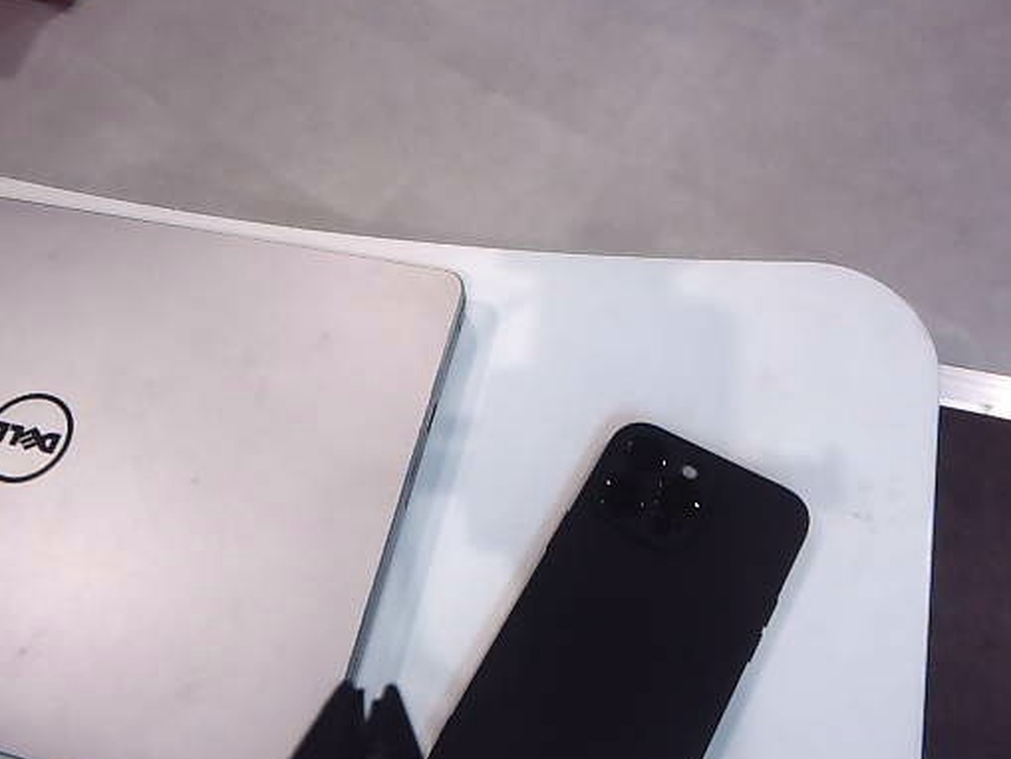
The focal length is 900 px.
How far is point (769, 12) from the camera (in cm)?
141.0
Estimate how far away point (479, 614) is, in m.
0.345
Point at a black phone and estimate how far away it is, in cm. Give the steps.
Position in the image: (571, 748)
Opposite edges: (515, 606), (723, 710)
Span in the image = sqrt((723 - 515)**2 + (710 - 606)**2) = 233 px
Actual span ~ 7.9 cm
Depth = focal length * actual span / span in the image = 900 * 7.9 / 233 = 30.5 cm
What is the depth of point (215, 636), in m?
0.332
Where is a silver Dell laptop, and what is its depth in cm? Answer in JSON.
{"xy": [116, 446], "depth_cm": 37.3}
